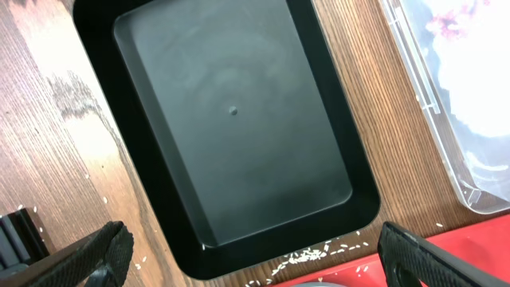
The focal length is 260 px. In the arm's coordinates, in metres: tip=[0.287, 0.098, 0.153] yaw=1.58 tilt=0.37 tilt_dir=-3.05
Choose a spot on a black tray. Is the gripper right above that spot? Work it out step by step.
Black tray: at (245, 147)
Going straight down, the gripper lands at: (260, 163)
Error right in the picture: about -0.015 m
Error up in the picture: about 0.016 m
Picture right, in the arm's axes = (cos(yaw), sin(yaw)) = (cos(1.58), sin(1.58)) = (-0.009, 1.000)
Picture up, in the arm's axes = (-sin(yaw), cos(yaw)) = (-1.000, -0.009)
Move = error right * picture right + error up * picture up = -0.015 * (-0.009, 1.000) + 0.016 * (-1.000, -0.009) = (-0.016, -0.015) m
Goal = tip + move = (0.287, 0.098) + (-0.016, -0.015) = (0.271, 0.083) m
Distance to move = sqrt((-0.016)^2 + (-0.015)^2) = 0.022 m
Lined up (within 0.02 m)? 0.022 >= 0.02, so no
